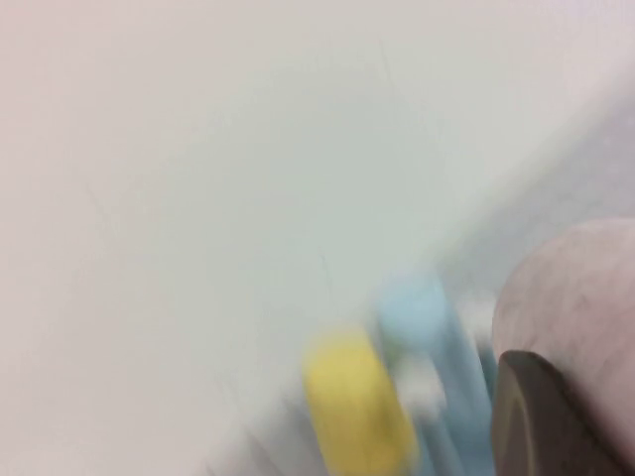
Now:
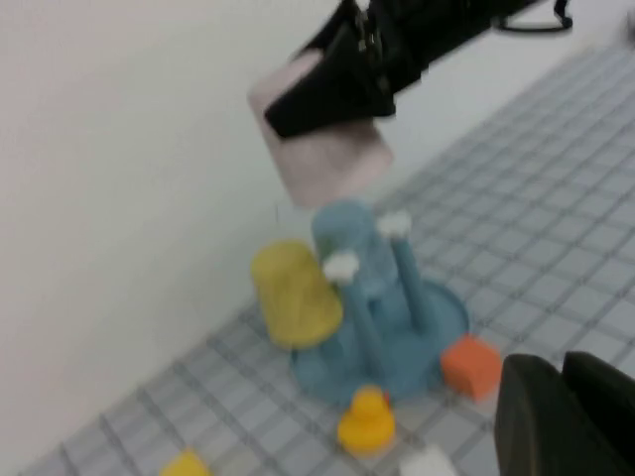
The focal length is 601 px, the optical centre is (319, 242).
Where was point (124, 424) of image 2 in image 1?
out of view
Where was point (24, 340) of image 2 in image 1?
[24, 435]
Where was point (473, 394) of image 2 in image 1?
out of view
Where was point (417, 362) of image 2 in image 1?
out of view
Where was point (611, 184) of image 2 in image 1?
out of view
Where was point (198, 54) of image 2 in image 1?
[238, 95]
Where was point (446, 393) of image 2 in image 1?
out of view
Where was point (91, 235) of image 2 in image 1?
[106, 311]
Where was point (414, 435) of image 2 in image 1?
out of view
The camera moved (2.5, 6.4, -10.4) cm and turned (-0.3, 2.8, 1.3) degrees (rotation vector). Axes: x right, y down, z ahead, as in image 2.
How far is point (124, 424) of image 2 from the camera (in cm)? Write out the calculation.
Match in image 1: out of view, so can't triangulate
Depth by eye ≈ 63.3 cm
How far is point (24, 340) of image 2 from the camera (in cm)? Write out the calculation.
Match in image 1: (24, 435)
Lens distortion: small
Without the rotation = (24, 435) rotated by (0.3, -2.8, -1.3) degrees = (-8, 444)
Parallax in y = 444 − 340 = 104 px
Pixels from centre = 444 − 242 = 202 px
Depth = (focal length × move down − pixels from centre × move ahead) / parallax = (601 × 6.4 − 202 × (-10.4)) / 104 = (3846.4 − (-2100.8)) / 104 = 5947.2 / 104 = 57.2 cm
